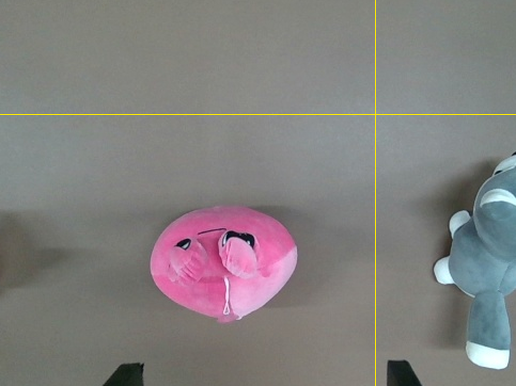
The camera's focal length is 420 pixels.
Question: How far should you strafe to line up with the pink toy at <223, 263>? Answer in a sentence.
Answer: To line the gripper up with the pink toy at <223, 263>, it needs to move 2.4 inches left.

